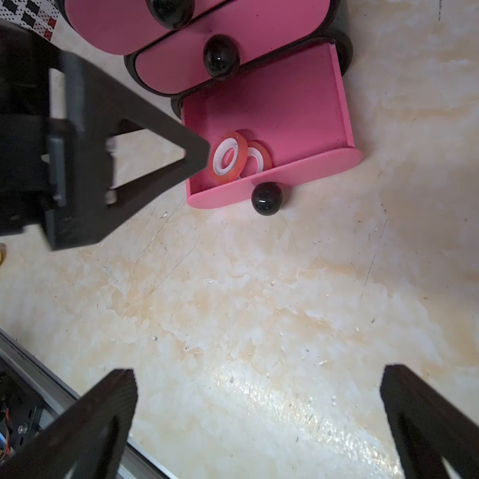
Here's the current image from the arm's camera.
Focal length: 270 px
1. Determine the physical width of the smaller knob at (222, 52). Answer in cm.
Around 3.0 cm, I'd say.
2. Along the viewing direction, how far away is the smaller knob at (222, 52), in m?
0.217 m.
